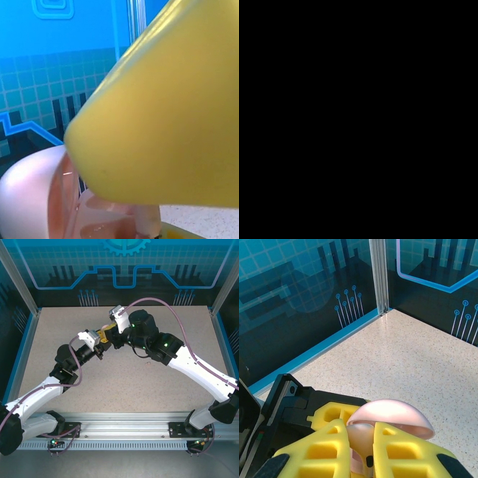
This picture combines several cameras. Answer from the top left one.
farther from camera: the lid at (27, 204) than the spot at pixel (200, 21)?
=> Yes
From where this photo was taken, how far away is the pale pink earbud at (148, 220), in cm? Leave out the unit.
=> 6.9
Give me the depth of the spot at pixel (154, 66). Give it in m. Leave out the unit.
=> 0.038
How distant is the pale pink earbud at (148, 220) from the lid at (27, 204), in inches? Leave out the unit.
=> 1.2
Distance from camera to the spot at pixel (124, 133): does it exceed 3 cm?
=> Yes
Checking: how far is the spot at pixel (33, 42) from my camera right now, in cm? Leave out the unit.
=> 61.5
